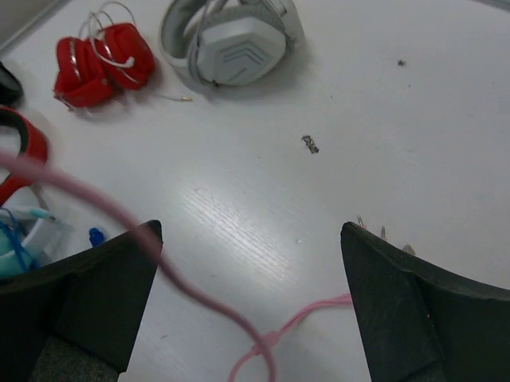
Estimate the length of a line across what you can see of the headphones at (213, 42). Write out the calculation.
Real size ≈ 20.1 cm
Edge pixels: (159, 42), (301, 42)
Size in pixels = 301 − 159 = 142 px
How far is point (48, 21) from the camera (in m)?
0.567
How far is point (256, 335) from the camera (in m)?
0.317
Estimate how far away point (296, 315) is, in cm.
31.8
